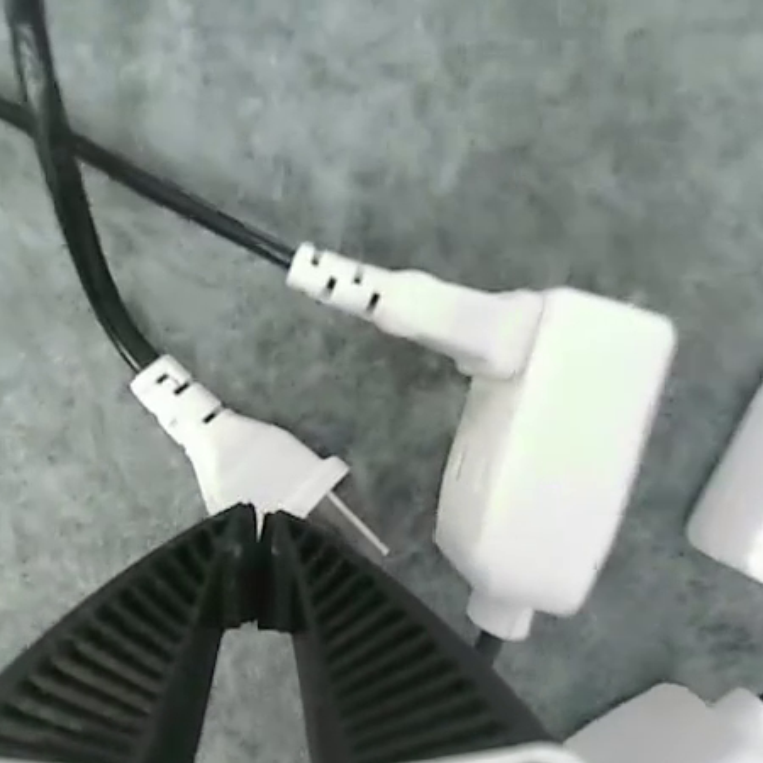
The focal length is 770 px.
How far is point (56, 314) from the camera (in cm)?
13.9
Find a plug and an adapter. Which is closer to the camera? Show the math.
Plug: pixel (251, 462), depth ≈ 13.9 cm
Adapter: pixel (553, 451), depth ≈ 11.6 cm
Compare the depths: 11.6 < 13.9
Closer to the camera: adapter
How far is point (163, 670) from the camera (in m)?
0.091
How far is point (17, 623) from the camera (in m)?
0.147
